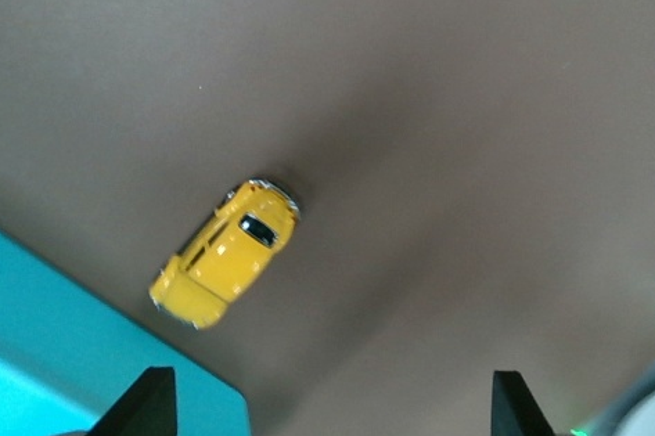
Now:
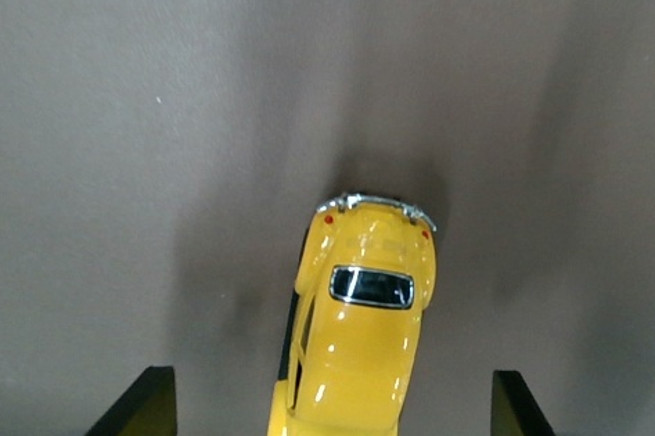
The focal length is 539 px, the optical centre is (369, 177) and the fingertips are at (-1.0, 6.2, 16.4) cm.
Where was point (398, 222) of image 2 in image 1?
[284, 206]
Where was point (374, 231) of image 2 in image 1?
[271, 204]
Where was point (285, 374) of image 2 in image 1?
[184, 252]
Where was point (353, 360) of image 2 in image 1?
[227, 262]
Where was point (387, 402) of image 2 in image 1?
[232, 290]
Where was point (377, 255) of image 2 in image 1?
[266, 216]
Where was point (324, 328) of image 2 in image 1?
[225, 239]
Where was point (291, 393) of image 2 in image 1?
[187, 262]
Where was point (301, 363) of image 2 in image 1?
[204, 249]
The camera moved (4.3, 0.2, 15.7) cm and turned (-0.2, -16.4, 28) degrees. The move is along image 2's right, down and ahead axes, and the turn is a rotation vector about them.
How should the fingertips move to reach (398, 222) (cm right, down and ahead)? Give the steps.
Match in image 1: (284, 206)
Lens distortion: small
With the camera's turn undone = (284, 206) rotated by (0.2, 16.4, -28) degrees = (456, 203)
Parallax in x = 456 - 398 = 58 px
Pixels from centre = 456 - 369 = 87 px
Depth = (focal length * move right - pixels from centre * move ahead) / parallax = (539 * 4.3 - 87 * 15.7) / 58 = (2317.7 - 1365.9) / 58 = 951.8 / 58 = 16.4 cm
Right of the camera = (x - centre x) * depth / focal length = (398 - 369) * 16.4 / 539 = 0.9 cm
Down from the camera = (y - centre y) * depth / focal length = (222 - 177) * 16.4 / 539 = 1.4 cm
From the fingertips = (right, down, depth) - fingertips = (0.9, 1.4, 16.4) - (-1.0, 6.2, 16.4) = (1.9, -4.8, 0.0) cm
Between the fingers? no
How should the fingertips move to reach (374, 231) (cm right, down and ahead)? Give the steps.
Match in image 1: (271, 204)
Lens distortion: small
With the camera's turn undone = (271, 204) rotated by (0.2, 16.4, -28) degrees = (444, 208)
Parallax in x = 444 - 374 = 70 px
Pixels from centre = 444 - 369 = 75 px
Depth = (focal length * move right - pixels from centre * move ahead) / parallax = (539 * 4.3 - 75 * 15.7) / 70 = (2317.7 - 1177.5) / 70 = 1140.2 / 70 = 16.3 cm
Right of the camera = (x - centre x) * depth / focal length = (374 - 369) * 16.3 / 539 = 0.2 cm
Down from the camera = (y - centre y) * depth / focal length = (231 - 177) * 16.3 / 539 = 1.6 cm
From the fingertips = (right, down, depth) - fingertips = (0.2, 1.6, 16.3) - (-1.0, 6.2, 16.4) = (1.2, -4.6, -0.1) cm
Between the fingers? no
